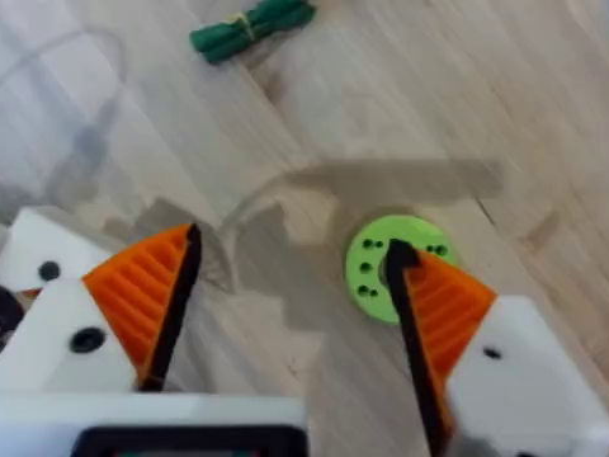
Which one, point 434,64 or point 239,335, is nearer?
point 434,64

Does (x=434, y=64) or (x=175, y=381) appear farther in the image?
(x=175, y=381)

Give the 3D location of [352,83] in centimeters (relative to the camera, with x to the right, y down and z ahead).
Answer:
(3.8, -11.9, 37.9)

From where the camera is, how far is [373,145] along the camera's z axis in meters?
0.38

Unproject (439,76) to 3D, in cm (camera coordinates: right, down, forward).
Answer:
(10.8, -12.2, 37.5)

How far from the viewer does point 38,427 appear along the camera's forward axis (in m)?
0.11

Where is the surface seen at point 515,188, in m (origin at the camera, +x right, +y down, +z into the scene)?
(0.170, -0.033, 0.382)

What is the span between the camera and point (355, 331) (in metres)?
0.40

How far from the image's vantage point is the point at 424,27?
0.37 meters

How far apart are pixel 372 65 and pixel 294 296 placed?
0.663 ft

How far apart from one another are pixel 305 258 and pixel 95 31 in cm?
26.2

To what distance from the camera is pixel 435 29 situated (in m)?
0.37

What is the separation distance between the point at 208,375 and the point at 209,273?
92mm

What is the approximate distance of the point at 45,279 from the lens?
0.738ft

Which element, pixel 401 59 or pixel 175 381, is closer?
pixel 401 59

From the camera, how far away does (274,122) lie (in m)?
0.39

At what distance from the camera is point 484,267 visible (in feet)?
1.28

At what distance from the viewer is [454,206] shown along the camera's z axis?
15.18 inches

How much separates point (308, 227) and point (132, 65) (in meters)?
0.20

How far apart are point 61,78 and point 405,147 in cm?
29.8

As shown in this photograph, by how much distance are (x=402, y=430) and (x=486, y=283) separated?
146 millimetres
